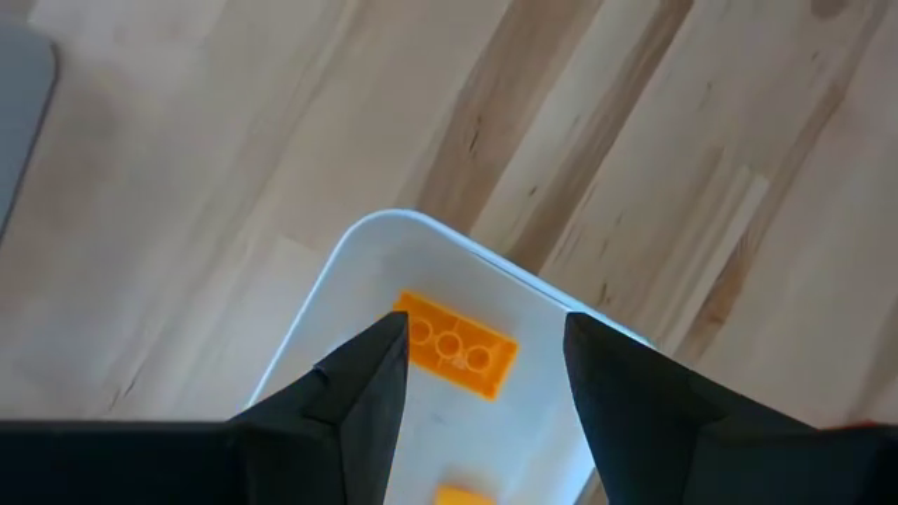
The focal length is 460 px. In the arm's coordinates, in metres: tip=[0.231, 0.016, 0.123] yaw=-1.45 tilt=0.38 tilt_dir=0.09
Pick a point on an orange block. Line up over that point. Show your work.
Orange block: pixel (463, 351)
Where the gripper would land: (469, 298)
Error right in the image ≈ -0.004 m
Error up in the image ≈ -0.025 m
Image right, in the arm's axes = (cos(yaw), sin(yaw)) = (cos(-1.45), sin(-1.45)) = (0.121, -0.993)
Image up, in the arm's axes = (-sin(yaw), cos(yaw)) = (0.993, 0.121)
Move = error right · image right + error up · image up = -0.004 · (0.121, -0.993) + (-0.025) · (0.993, 0.121) = (-0.025, 0.001) m
Goal = tip + move = (0.231, 0.016) + (-0.025, 0.001) = (0.206, 0.017) m
Distance to move = √((-0.025)² + 0.001²) = 0.025 m
Already lined up (within 0.02 m)? 0.025 ≥ 0.02, so no
